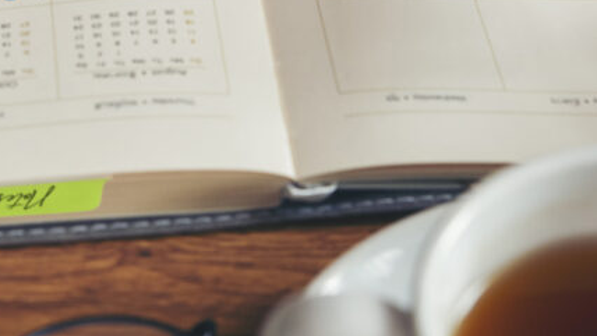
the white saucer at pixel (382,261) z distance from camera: 11 inches
